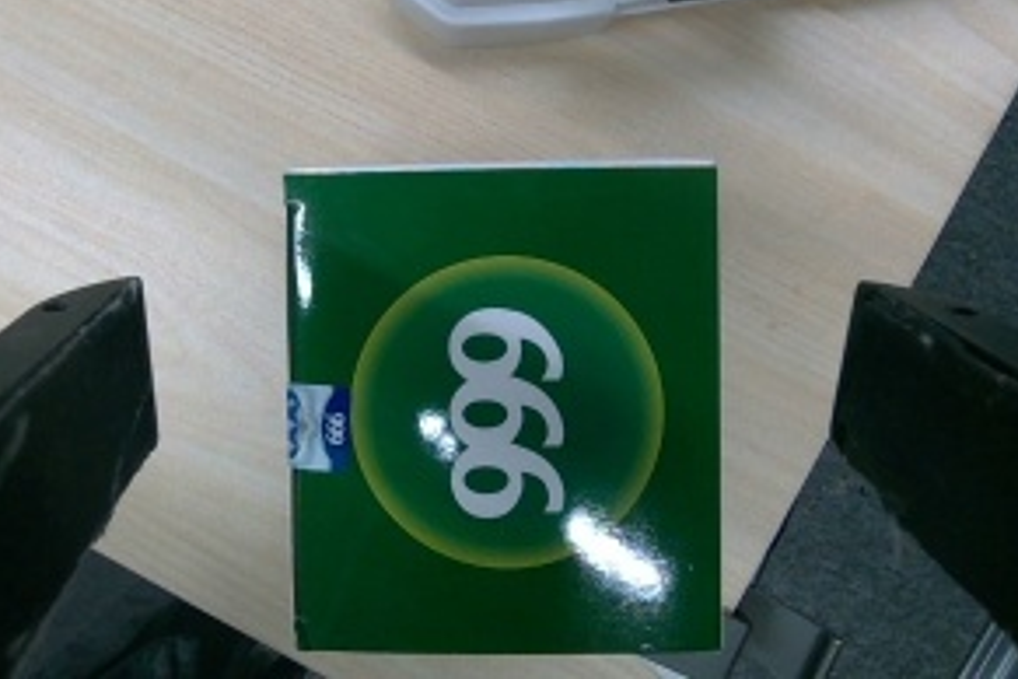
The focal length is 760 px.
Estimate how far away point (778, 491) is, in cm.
20.4
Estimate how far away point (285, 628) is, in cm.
21.0
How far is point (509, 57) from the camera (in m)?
0.21
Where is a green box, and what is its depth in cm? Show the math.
Position in the image: (505, 285)
Opposite edges: (292, 413), (715, 405)
Size in pixels = √((715 − 292)² + (413 − 405)²) = 423 px
Physical size ≈ 7.3 cm
Distance from the camera = focal length × physical size / size in pixels = 760 × 7.3 / 423 = 13.1 cm
